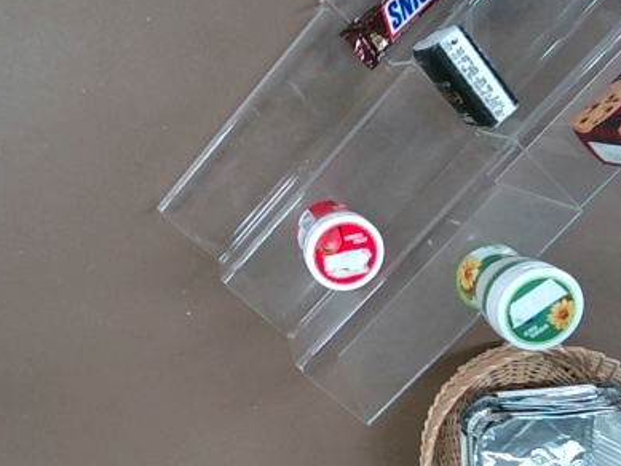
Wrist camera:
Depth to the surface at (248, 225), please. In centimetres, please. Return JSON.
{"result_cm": 58.4}
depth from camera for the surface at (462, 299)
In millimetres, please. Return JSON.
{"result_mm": 515}
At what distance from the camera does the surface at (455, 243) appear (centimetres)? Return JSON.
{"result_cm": 56.7}
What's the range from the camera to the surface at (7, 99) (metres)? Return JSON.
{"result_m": 0.537}
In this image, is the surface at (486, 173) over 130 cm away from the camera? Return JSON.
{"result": false}
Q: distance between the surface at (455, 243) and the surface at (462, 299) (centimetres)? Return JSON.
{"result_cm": 6.8}
